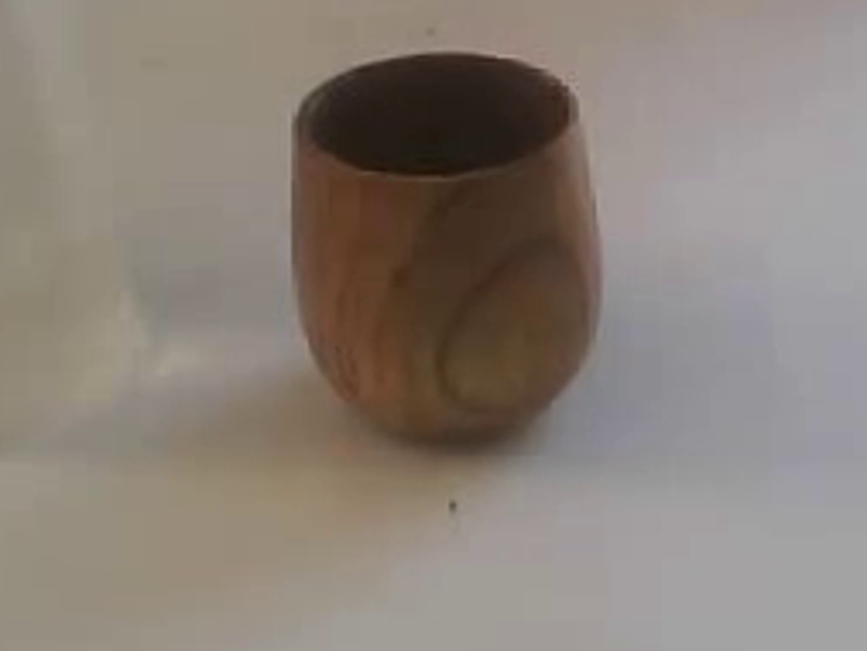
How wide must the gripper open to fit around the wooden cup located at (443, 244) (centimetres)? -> roughly 7.9 centimetres
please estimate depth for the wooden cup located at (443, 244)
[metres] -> roughly 0.412 metres
